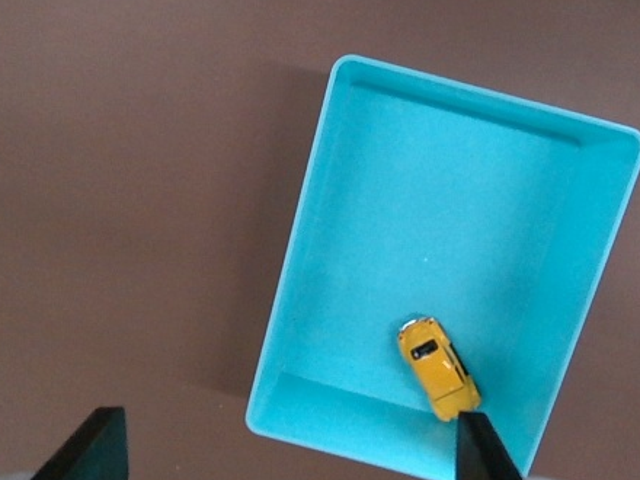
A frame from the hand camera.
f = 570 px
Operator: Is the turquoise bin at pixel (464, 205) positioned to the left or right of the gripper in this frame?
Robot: right
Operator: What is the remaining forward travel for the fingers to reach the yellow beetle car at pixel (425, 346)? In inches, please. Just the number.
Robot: 13.9
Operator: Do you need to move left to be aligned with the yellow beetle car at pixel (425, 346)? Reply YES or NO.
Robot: NO
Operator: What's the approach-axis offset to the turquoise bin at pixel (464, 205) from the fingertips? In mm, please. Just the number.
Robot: 371
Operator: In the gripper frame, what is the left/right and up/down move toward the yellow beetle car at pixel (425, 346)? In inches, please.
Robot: 3.9 right, 4.0 down
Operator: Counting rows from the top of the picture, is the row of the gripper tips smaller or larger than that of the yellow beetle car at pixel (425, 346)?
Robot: larger
